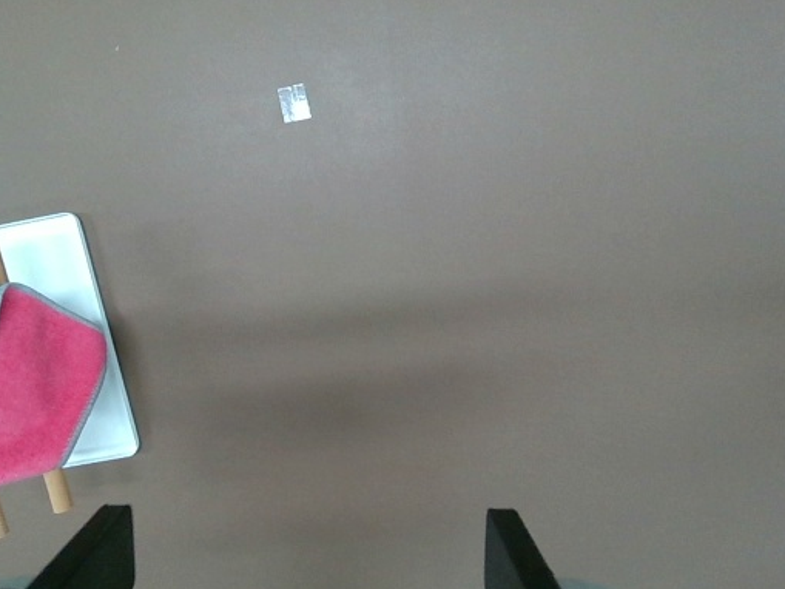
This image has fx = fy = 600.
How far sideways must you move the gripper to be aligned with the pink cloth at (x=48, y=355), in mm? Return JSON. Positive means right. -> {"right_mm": -235}
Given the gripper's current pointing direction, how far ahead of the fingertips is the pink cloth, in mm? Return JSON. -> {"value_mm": 316}
